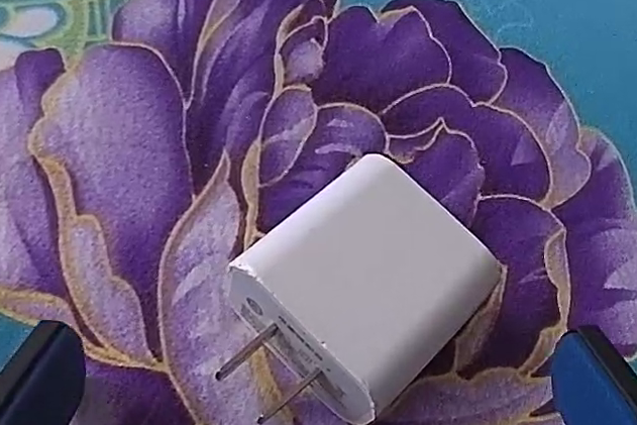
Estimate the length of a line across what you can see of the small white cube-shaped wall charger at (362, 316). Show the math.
Actual size ≈ 4.1 cm
Edge pixels: (270, 232), (420, 370)
Apparent size = √((420 − 270)² + (370 − 232)²) = 204 px
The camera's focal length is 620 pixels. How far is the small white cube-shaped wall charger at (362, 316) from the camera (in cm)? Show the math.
Distance from the camera = focal length × actual size ÷ apparent size = 620 × 4.1 ÷ 204 = 12.5 cm
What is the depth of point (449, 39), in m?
0.19
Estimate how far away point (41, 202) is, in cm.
13.8
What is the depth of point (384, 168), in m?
0.14
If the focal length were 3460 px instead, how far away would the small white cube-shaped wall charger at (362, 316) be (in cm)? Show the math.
Distance from the camera = focal length × actual size ÷ apparent size = 3460 × 4.1 ÷ 204 = 69.5 cm
